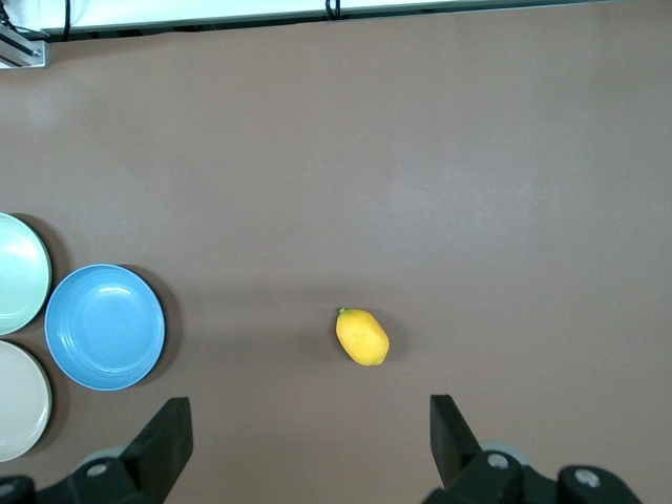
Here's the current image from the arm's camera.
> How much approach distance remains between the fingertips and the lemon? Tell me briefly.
37.4 cm ahead.
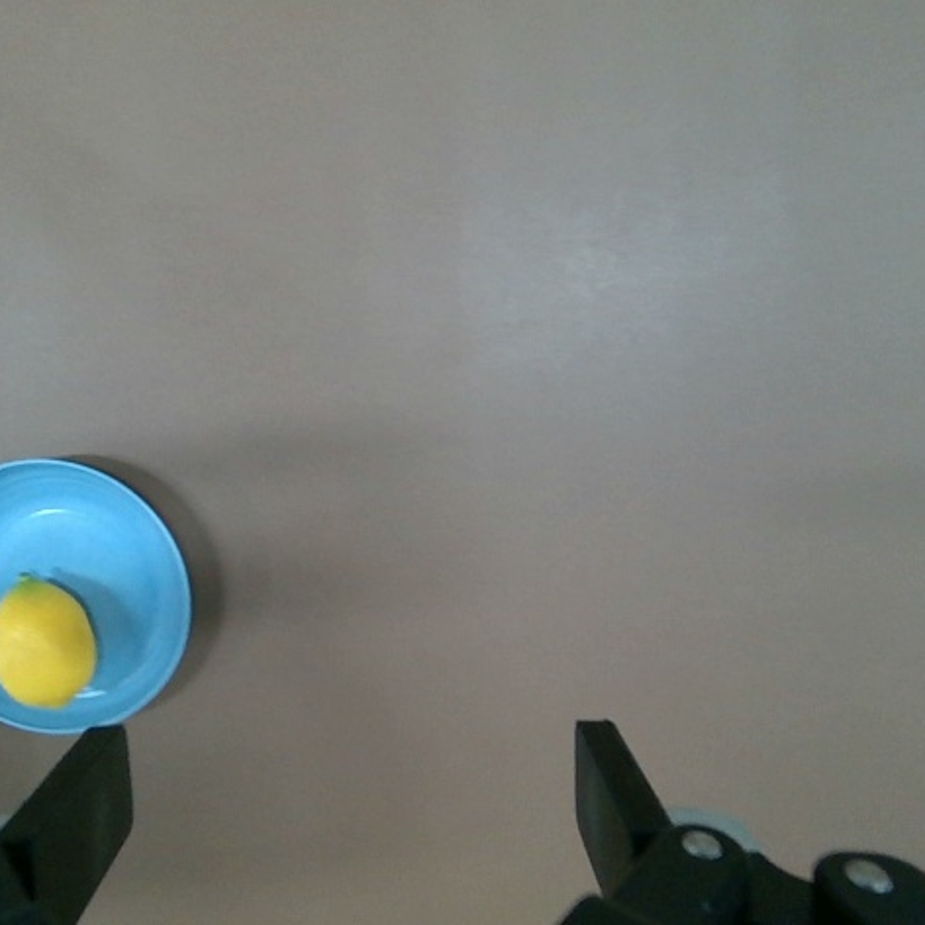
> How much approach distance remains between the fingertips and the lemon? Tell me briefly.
32.1 cm ahead.
